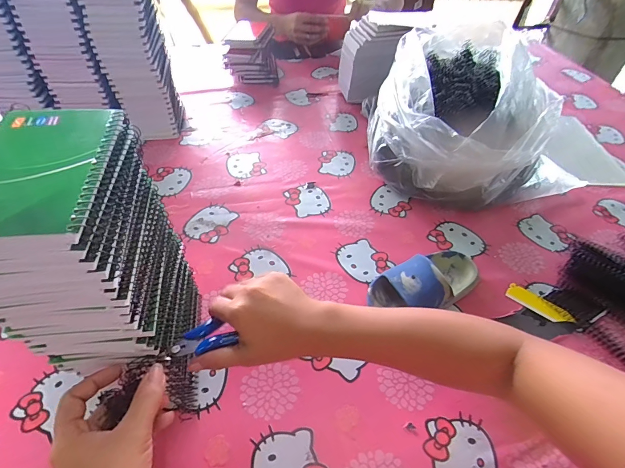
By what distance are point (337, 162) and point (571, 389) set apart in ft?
1.753

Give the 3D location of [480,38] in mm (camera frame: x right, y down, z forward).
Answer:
(351, -408, 729)

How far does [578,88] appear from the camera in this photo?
3.662ft

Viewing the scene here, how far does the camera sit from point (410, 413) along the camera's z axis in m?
0.396

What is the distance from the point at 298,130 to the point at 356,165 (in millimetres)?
171

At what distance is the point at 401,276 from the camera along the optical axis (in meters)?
0.467

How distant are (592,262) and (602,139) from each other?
468 mm

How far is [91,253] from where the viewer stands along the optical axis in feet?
0.683

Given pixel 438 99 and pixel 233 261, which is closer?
pixel 233 261

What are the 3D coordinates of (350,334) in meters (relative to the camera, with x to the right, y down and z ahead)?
(0.035, 0.093, 0.323)

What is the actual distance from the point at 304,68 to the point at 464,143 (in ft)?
2.063

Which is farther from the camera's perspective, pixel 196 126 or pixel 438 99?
pixel 196 126

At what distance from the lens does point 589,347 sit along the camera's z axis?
449 mm

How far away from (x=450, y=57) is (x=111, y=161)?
2.227ft

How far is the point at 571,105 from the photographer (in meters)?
0.964

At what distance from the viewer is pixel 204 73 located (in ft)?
3.621

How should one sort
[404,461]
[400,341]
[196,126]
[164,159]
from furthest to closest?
[196,126] → [164,159] → [404,461] → [400,341]

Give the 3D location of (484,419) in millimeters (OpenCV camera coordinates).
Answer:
(193, 208, 391)

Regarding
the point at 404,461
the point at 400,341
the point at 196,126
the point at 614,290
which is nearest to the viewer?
the point at 400,341

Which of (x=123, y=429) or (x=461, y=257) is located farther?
(x=461, y=257)

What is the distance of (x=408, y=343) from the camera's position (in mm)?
323

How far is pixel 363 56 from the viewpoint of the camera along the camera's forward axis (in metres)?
0.753

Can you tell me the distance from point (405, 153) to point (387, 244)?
6.24 inches
